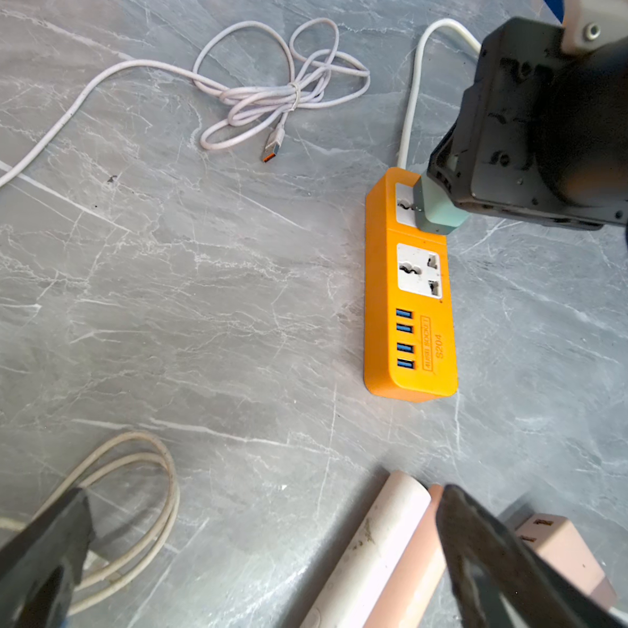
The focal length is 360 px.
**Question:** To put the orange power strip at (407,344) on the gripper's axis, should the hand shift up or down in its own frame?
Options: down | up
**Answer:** down

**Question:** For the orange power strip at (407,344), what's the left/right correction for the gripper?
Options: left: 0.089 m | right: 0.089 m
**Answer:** right: 0.089 m

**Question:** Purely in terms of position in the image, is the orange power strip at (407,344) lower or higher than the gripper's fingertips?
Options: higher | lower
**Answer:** higher

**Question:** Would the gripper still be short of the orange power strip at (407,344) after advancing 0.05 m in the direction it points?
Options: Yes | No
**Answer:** Yes

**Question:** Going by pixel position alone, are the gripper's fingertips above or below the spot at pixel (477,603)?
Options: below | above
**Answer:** above

